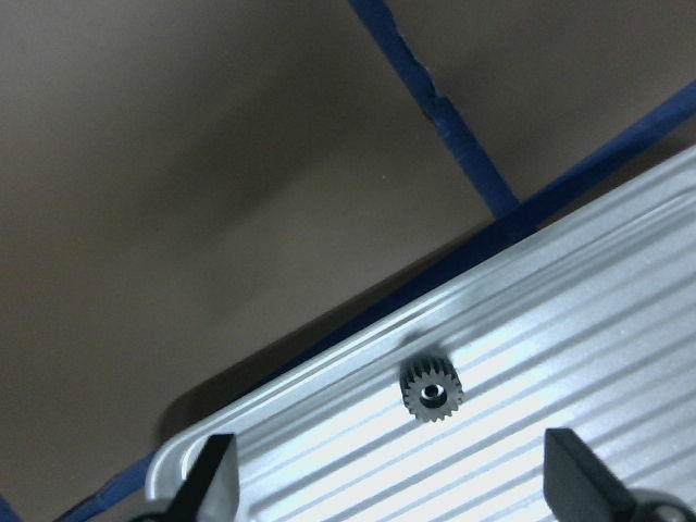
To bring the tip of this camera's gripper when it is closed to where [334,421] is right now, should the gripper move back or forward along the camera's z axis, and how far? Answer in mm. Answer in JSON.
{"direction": "forward", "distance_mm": 34}

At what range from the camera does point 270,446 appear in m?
0.197

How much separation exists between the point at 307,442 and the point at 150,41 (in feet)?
0.525

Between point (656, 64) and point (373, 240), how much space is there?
0.374 feet

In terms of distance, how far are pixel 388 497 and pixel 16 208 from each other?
18.3cm

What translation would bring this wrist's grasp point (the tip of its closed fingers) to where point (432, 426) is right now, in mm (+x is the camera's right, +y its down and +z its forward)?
(19, 5, 32)

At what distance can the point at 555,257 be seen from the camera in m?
0.179

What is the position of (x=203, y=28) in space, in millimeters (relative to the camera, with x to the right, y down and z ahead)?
(-54, -81, 178)

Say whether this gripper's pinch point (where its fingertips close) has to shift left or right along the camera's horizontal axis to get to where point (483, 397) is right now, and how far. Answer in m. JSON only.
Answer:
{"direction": "right", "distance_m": 0.038}

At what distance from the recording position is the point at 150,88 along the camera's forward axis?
0.599ft

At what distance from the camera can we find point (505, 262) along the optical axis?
17.2 centimetres

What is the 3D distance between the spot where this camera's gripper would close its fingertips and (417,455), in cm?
4.0

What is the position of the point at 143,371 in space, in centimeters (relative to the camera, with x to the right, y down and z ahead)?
(-8.4, 4.5, 19.9)

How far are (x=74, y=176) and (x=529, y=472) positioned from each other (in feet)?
0.676

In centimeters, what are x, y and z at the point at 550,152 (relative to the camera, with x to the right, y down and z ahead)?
(6.9, -3.7, 17.7)

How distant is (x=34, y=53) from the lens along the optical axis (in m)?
0.183

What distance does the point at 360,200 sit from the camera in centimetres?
18.4

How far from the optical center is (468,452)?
0.193m

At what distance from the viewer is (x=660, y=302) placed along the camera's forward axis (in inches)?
7.10

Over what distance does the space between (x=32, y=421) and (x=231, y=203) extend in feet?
0.407

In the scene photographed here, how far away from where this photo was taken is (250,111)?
18.1cm

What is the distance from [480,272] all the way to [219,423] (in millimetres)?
112
